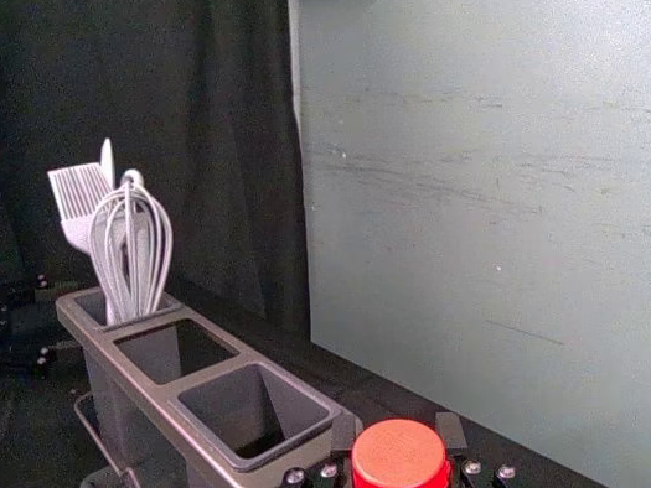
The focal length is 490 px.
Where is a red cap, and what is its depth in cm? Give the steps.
Pixel: (401, 465)
Endpoints: (351, 475), (451, 475)
Apparent size = 451 - 351 = 100 px
Physical size ≈ 2.8 cm
Depth = focal length * physical size / apparent size = 490 * 2.8 / 100 = 13.7 cm
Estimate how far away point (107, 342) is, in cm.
26.4
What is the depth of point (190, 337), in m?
0.285
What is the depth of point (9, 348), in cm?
37.5
